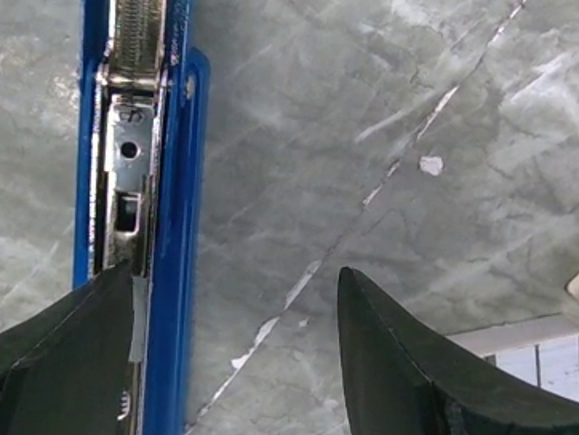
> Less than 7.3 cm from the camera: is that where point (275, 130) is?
No
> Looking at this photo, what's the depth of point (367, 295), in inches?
Approx. 4.8 in
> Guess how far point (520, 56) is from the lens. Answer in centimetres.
Approx. 17.0 cm
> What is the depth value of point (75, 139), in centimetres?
Approx. 16.9 cm
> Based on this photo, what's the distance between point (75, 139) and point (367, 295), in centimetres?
Approx. 9.4 cm
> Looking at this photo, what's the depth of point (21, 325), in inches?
Approx. 4.1 in
